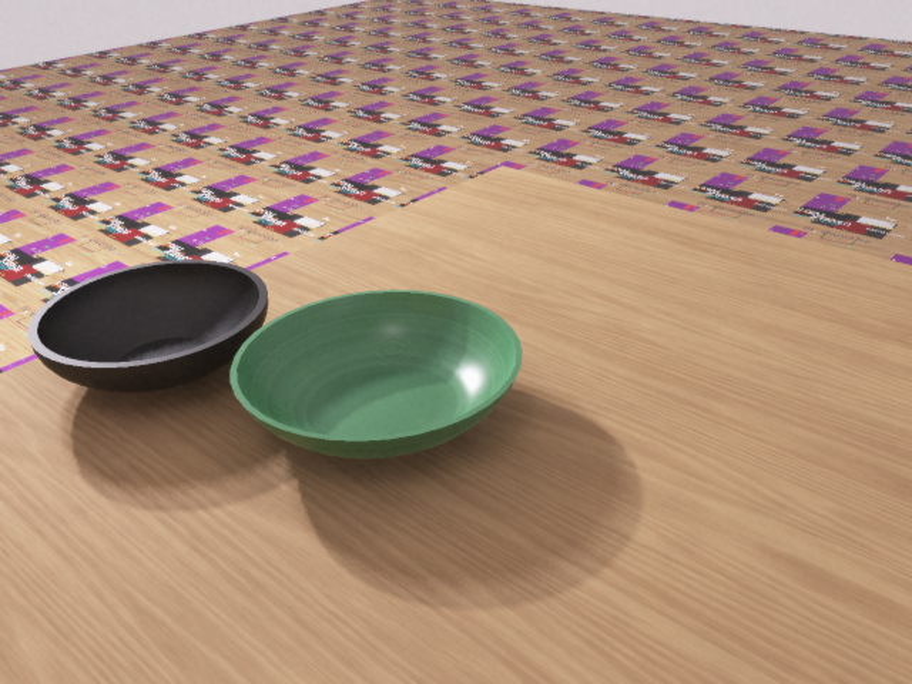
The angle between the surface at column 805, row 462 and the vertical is 90 degrees.
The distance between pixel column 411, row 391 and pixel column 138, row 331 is 17.2 centimetres.
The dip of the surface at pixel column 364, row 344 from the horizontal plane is 37 degrees.
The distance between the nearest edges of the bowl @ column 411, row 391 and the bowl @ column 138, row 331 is 0.5 centimetres.
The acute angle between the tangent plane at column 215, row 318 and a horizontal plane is 32 degrees.
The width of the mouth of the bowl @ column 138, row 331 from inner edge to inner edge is 11.2 centimetres.
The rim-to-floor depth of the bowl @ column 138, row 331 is 3.2 centimetres.
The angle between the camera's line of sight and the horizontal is 30 degrees.
